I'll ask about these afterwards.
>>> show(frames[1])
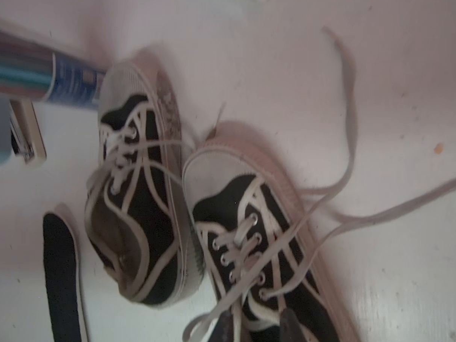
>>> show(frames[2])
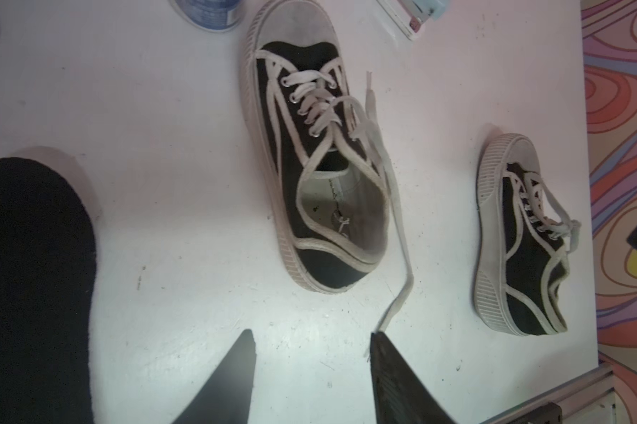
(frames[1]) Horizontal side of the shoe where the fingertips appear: right
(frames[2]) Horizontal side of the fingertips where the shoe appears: right
